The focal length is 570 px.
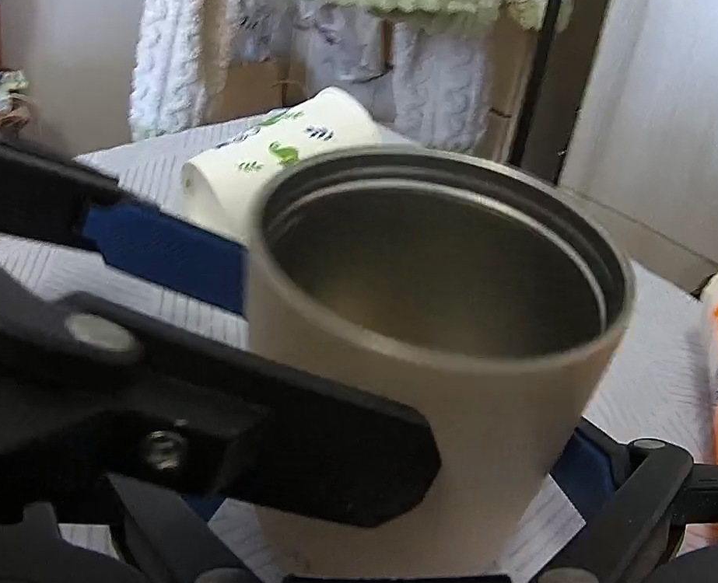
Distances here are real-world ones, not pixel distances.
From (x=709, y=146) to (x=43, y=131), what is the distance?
138.2cm

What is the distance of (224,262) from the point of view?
0.15m

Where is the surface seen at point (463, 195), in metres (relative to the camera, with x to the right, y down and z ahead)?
(0.024, -0.022, 0.130)

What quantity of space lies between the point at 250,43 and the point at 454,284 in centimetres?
138.7

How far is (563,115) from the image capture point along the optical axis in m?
1.08

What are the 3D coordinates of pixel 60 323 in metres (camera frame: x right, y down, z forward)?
(-0.027, 0.003, 0.048)

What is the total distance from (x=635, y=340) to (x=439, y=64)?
774 millimetres

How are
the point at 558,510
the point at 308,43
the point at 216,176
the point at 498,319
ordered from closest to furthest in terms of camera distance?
1. the point at 498,319
2. the point at 558,510
3. the point at 216,176
4. the point at 308,43

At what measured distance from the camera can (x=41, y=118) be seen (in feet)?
3.95

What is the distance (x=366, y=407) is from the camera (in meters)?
0.07

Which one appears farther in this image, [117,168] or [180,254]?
[117,168]

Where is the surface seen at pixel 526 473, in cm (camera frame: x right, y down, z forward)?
(3.0, 3.3, 9.9)

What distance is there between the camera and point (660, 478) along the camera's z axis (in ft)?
0.26

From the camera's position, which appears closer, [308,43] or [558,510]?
[558,510]

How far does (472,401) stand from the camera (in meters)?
0.08

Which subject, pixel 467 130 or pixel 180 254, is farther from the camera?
pixel 467 130

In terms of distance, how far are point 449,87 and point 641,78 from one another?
33.1 cm

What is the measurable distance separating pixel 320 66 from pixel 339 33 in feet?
0.52

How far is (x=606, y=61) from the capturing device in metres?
0.75

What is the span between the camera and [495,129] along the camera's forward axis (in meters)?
1.04

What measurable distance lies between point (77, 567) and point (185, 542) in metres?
0.01

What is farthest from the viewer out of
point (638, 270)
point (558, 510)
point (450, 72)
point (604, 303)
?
point (450, 72)

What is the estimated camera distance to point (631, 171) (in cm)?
78.8
